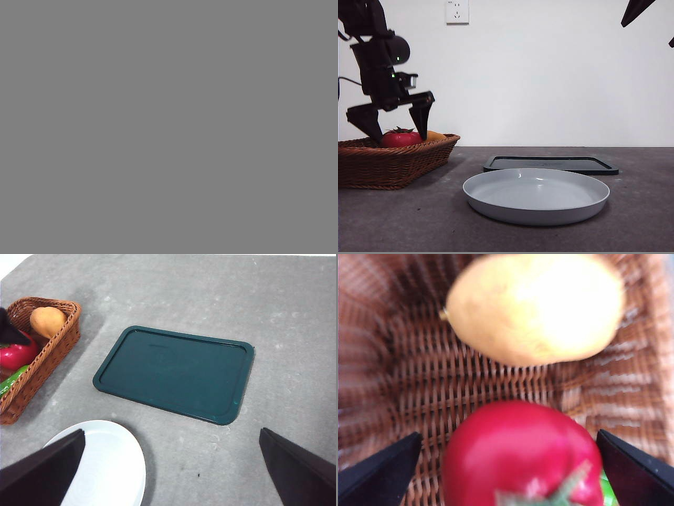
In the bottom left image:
(1) How much lateral travel brings the tool tip in line with the green vegetable at pixel (x=13, y=380), in m? No need to be exact.
Solution: Left 0.29 meters
(2) From where this photo was taken, how far away is the green vegetable at pixel (x=13, y=380), in m? No need to be exact.
Solution: 0.43 meters
